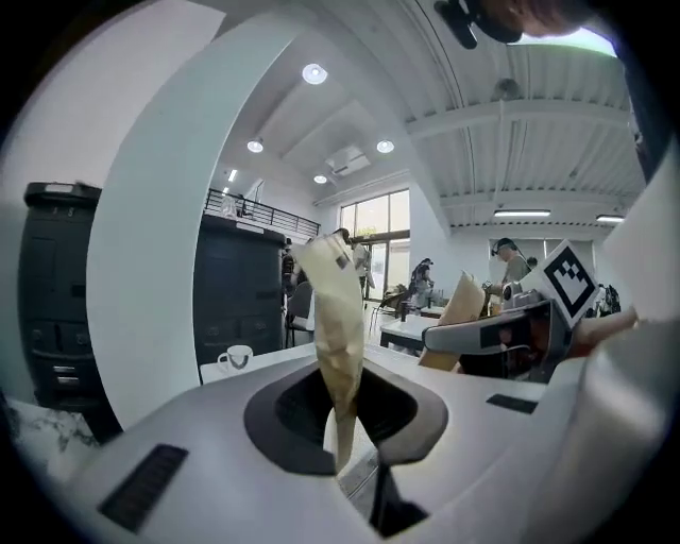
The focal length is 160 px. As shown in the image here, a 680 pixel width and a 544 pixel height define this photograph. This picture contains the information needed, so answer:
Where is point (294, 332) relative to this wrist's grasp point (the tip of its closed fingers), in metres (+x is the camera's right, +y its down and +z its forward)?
(-0.420, 0.497, 1.330)

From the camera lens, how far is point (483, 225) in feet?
10.743

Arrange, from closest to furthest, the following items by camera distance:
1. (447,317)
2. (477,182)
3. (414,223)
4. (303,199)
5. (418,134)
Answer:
1. (447,317)
2. (418,134)
3. (477,182)
4. (414,223)
5. (303,199)

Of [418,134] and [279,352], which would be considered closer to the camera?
[279,352]

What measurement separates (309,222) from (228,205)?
6.472m

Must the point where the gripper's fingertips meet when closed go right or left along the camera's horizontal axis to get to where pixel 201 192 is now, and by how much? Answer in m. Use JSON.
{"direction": "left", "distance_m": 0.268}

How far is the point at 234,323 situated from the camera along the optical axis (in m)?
0.627

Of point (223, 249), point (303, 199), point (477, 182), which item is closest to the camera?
point (223, 249)

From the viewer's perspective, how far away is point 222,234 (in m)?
0.584

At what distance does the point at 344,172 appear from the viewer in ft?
17.226

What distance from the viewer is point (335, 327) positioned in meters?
0.068

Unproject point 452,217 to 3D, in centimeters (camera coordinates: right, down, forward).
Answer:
(281.9, -140.9, 339.0)

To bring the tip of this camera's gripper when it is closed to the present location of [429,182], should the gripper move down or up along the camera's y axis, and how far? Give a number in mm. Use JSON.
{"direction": "up", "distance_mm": 1426}

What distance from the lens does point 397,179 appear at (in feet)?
15.255

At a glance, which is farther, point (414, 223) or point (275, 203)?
point (275, 203)

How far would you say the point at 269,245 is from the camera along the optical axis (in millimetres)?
780

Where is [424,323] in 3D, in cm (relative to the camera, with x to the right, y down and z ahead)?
(77.3, 44.9, 131.4)

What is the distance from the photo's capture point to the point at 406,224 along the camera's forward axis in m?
4.846

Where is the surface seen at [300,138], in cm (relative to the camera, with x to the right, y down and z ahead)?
(-114.4, -403.9, 389.1)

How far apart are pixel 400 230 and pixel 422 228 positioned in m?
0.804

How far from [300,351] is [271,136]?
5.719 metres

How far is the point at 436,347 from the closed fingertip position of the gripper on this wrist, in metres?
0.103

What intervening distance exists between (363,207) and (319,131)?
3.117 m

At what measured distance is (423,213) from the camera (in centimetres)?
428.5

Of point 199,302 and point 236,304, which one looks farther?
point 236,304

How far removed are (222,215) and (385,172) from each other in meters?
5.511

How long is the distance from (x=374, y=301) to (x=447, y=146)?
4685 millimetres
